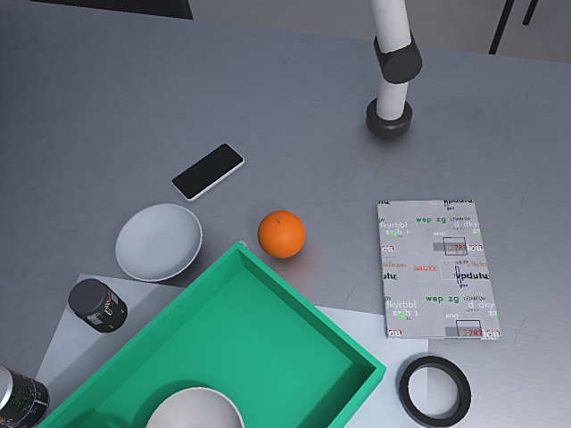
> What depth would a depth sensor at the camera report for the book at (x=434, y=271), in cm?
78.6 centimeters.
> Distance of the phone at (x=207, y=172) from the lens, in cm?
94.4 centimeters.
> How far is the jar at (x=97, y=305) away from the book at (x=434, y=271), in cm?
53.3 centimeters.
